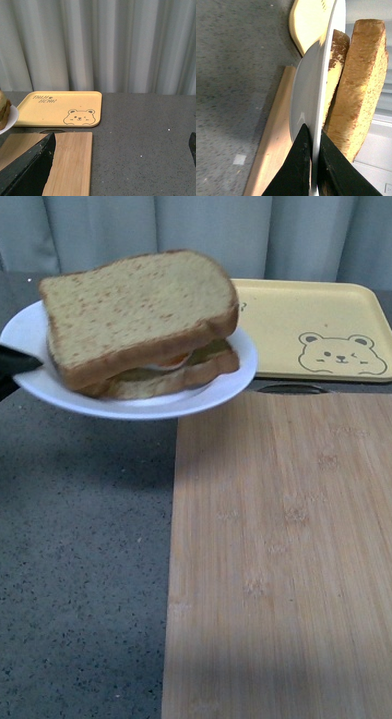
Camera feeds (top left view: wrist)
(1) Give the along-axis distance from the fingertip plane to the plate located at <9, 122>. In cm, please. Round it.
Solution: ~22 cm
(2) How big is the sideways gap from the hand to the plate located at <9, 122>, and which way (cm)? Round it.
Solution: left 23 cm
